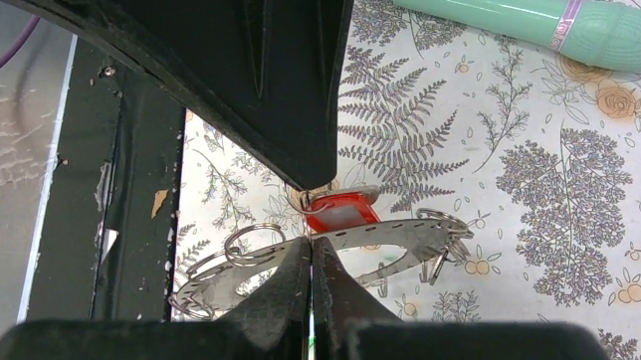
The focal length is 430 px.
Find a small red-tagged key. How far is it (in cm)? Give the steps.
Position in the image: (340, 211)
Opposite edges: (305, 216), (370, 205)
Size in the image = √((370 - 305)² + (216 - 205)²) = 66 px
Physical size ≈ 2.4 cm
Distance = focal length × physical size / size in the image = 430 × 2.4 / 66 = 15.6 cm
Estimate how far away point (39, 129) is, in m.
0.405
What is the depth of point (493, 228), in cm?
30.8
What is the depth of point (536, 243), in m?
0.300
